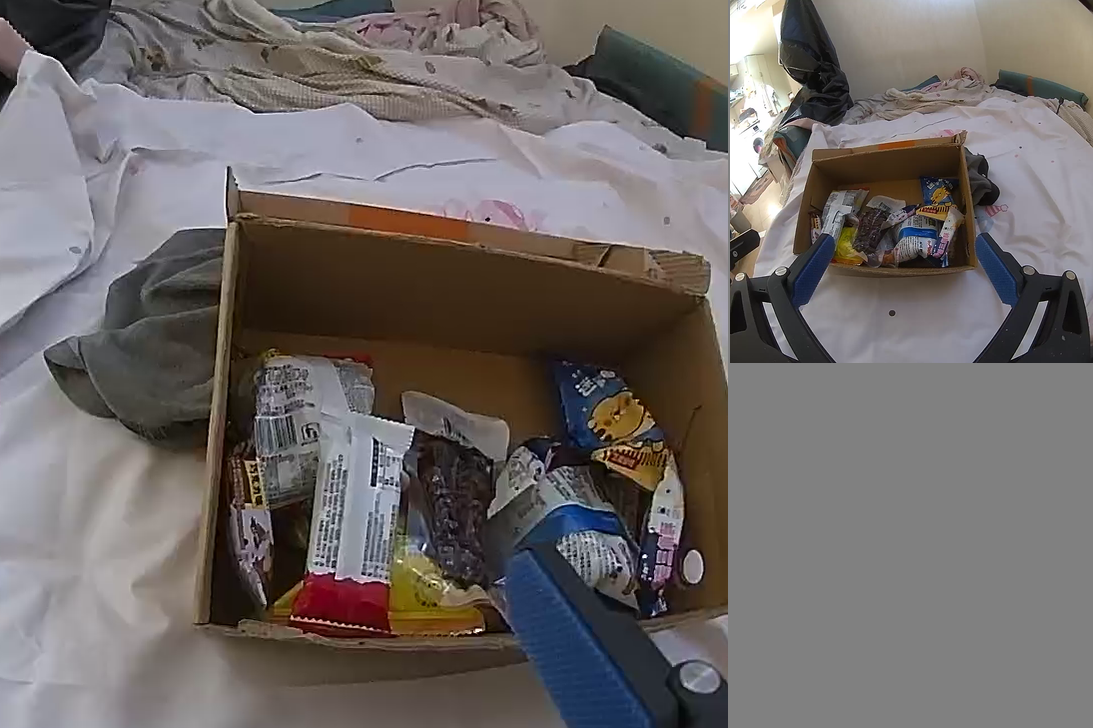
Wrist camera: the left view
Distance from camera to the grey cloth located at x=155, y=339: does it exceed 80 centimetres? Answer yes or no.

no

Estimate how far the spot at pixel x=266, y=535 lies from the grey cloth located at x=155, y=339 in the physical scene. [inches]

7.1 inches

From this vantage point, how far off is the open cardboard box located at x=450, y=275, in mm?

319 millimetres

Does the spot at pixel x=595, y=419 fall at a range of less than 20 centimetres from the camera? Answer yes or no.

no

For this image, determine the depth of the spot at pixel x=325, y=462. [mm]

259 millimetres

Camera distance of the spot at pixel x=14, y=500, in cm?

29.8 centimetres

